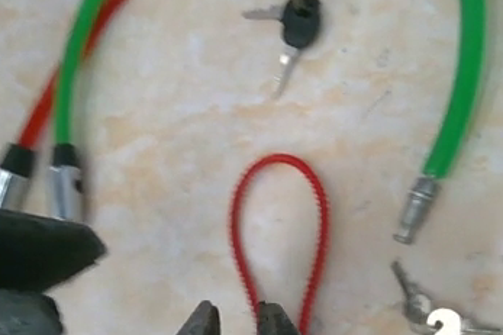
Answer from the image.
What's the lateral misalignment of the thin metal key located at (300, 13) relative to the jaws in centimeters? Just the number. Count left as positive. -3.0
how much further forward from the jaw tips to the thin metal key located at (300, 13)
(in centimeters) Just the number. 22.6
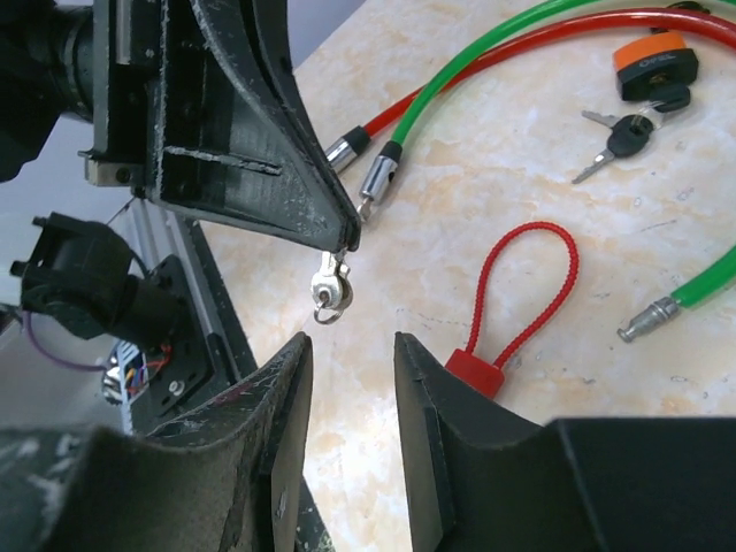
What's the lateral misalignment of the key located at (633, 131) relative to the jaws in centimeters? Just the number. Positive means left. -18.3
how much further forward from the jaw tips to the key located at (633, 131)
(in centimeters) Just the number. 18.9
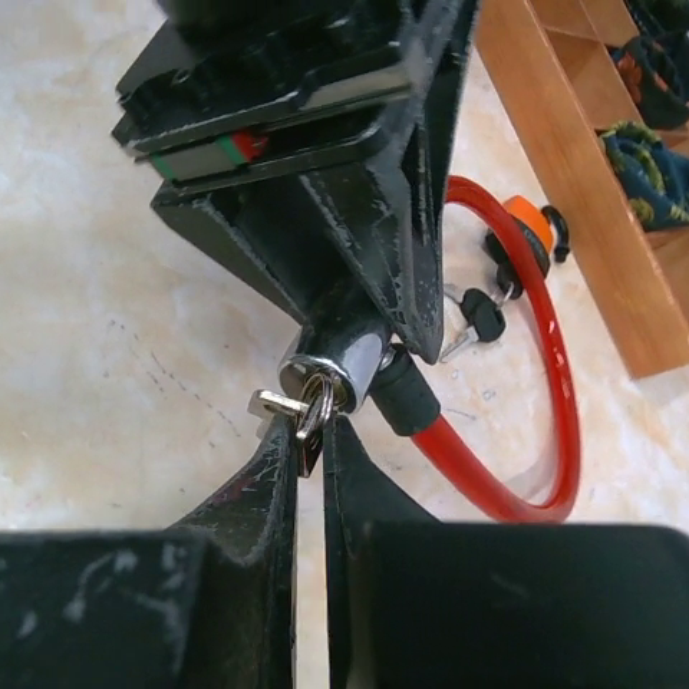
What's the lateral misalignment of the small key located at (481, 312) relative to the jaws in centimeters? Just the number. Positive means left. -8.8
how much further forward from the jaw tips to the small key located at (481, 312)
(in centimeters) Just the number. 13.9
